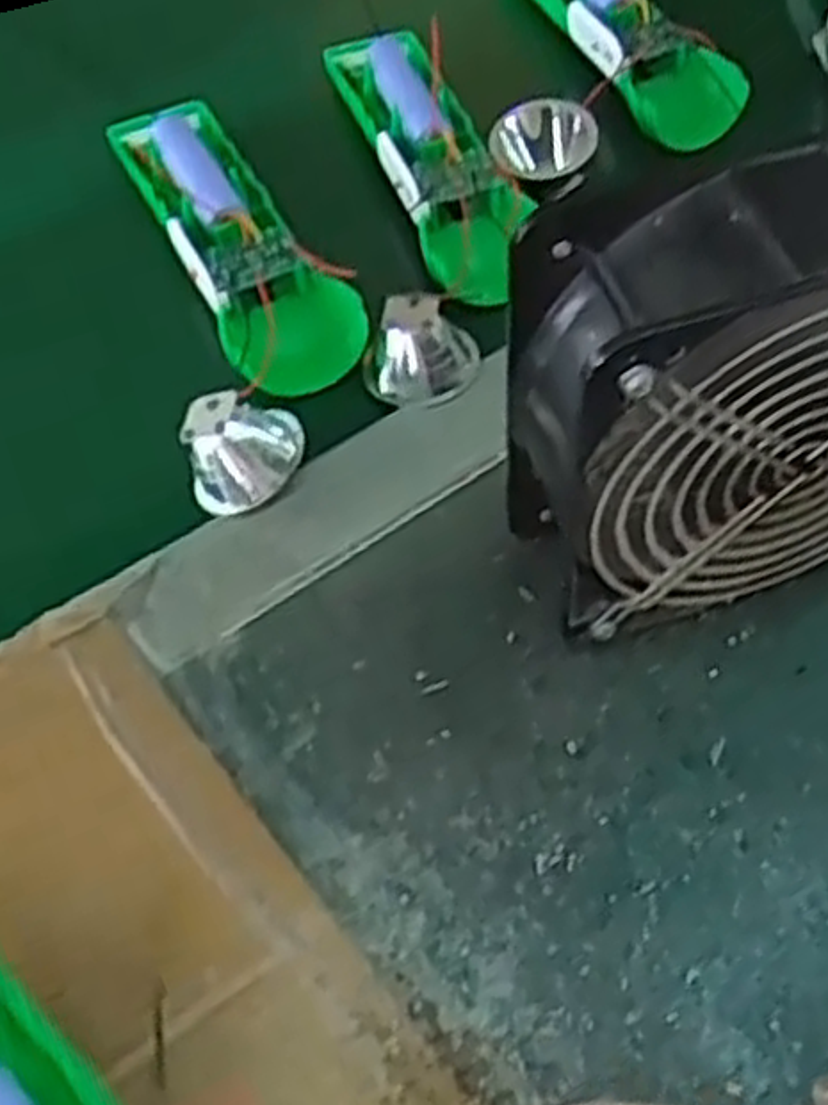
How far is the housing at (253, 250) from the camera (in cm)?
46.7
